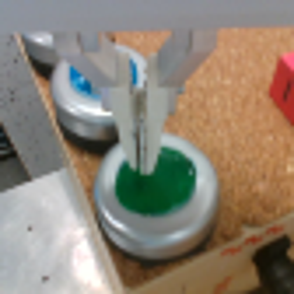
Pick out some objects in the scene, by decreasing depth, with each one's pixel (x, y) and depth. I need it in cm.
- black plastic part: [274, 267]; 26.1 cm
- silver green round button: [145, 236]; 17.9 cm

